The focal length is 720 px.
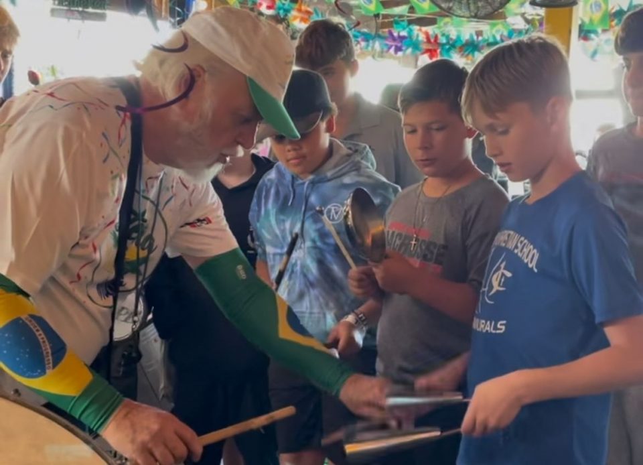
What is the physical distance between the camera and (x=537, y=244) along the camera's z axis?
1134 mm

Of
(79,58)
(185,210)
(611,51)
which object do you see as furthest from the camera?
(611,51)

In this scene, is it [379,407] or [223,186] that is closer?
[379,407]

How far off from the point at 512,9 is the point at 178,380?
4514 mm

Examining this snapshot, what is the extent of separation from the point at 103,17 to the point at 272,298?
2014mm

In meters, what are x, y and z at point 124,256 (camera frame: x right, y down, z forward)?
(-0.36, 0.04, 1.30)

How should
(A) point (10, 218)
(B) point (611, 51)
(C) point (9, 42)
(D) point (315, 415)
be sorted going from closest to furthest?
(A) point (10, 218) → (D) point (315, 415) → (C) point (9, 42) → (B) point (611, 51)

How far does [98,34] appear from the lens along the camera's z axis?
10.7 ft

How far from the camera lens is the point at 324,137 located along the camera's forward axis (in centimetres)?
184

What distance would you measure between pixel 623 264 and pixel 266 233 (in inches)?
41.9

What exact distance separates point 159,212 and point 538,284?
71 centimetres

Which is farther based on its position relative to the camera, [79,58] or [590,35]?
[590,35]

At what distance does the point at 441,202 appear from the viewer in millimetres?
1483

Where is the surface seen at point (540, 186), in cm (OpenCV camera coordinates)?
(36, -8, 118)

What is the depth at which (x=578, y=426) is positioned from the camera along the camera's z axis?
111 cm

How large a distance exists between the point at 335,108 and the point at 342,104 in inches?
15.1

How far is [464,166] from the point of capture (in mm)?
1507

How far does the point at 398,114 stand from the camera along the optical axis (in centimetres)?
240

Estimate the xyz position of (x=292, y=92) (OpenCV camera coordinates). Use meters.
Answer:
(-0.07, -0.35, 1.79)

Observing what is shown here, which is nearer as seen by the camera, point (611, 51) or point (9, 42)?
point (9, 42)

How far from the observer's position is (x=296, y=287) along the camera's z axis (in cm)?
181

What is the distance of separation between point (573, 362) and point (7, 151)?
0.88m

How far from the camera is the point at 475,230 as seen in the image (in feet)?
4.64
